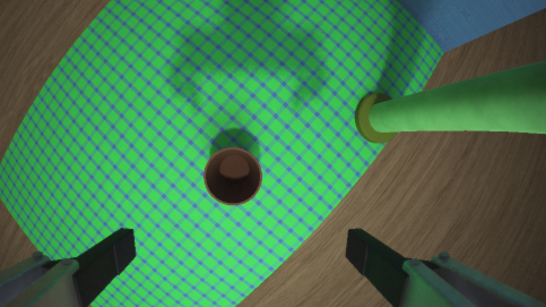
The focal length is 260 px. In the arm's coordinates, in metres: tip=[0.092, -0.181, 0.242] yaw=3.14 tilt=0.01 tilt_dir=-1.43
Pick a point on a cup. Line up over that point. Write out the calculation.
Cup: pixel (233, 176)
Going straight down, the gripper lands at: (240, 173)
Offset right in the picture ≈ -0.012 m
Offset up in the picture ≈ -0.004 m
Picture right, in the arm's axes = (cos(yaw), sin(yaw)) = (cos(3.14), sin(3.14)) = (-1.000, 0.002)
Picture up, in the arm's axes = (-sin(yaw), cos(yaw)) = (-0.002, -1.000)
Move = offset right × picture right + offset up × picture up = -0.012 × (-1.000, 0.002) + (-0.004) × (-0.002, -1.000) = (0.012, 0.004) m
New position = tip + move = (0.092, -0.181) + (0.012, 0.004) = (0.104, -0.177) m
Length of the move = √(0.012² + 0.004²) = 0.013 m
Already lined up (within 0.02 m)? 0.013 < 0.02, so yes
